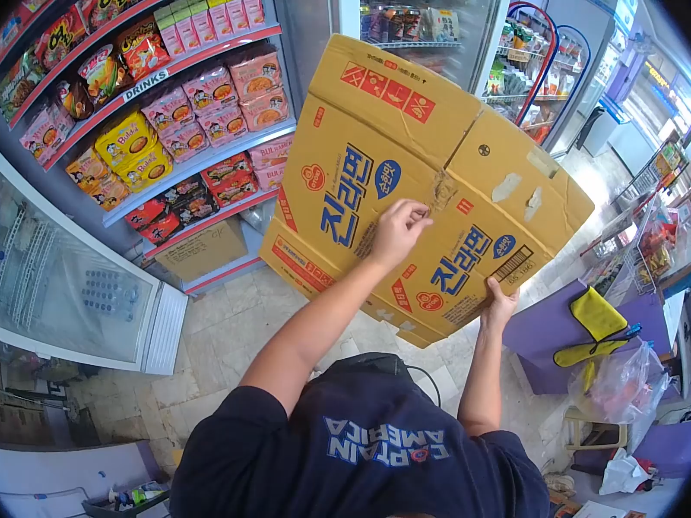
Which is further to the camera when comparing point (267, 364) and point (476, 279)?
point (476, 279)

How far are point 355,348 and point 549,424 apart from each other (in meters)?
1.54

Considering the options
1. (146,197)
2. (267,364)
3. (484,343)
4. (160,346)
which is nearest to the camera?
(267,364)

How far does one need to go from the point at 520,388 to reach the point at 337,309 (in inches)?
64.42

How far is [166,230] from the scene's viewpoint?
1004 mm

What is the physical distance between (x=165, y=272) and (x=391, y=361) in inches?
66.06

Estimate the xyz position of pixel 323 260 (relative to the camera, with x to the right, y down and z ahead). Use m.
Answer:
(-0.054, 0.003, 0.668)

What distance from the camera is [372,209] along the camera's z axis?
532 millimetres

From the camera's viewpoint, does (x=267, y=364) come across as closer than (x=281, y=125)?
Yes

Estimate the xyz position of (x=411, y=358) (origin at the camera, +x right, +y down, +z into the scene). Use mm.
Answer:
(364, 545, 1360)

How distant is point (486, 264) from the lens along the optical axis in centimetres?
47.4

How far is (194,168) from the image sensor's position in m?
0.83

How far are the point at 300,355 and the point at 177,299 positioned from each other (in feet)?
4.51

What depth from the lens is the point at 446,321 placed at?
619mm

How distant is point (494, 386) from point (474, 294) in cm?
20.5

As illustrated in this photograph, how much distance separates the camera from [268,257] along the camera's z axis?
0.76 meters

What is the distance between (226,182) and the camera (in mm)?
1004

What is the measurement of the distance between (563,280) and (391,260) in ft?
7.58

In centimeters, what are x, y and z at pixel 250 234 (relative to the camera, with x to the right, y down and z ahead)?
(-58.1, -15.3, 155.4)

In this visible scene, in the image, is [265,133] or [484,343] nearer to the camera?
[484,343]

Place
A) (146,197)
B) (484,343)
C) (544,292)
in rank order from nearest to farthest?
(484,343) < (146,197) < (544,292)

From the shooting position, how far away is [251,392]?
0.28 meters

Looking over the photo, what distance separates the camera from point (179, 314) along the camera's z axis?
1385mm
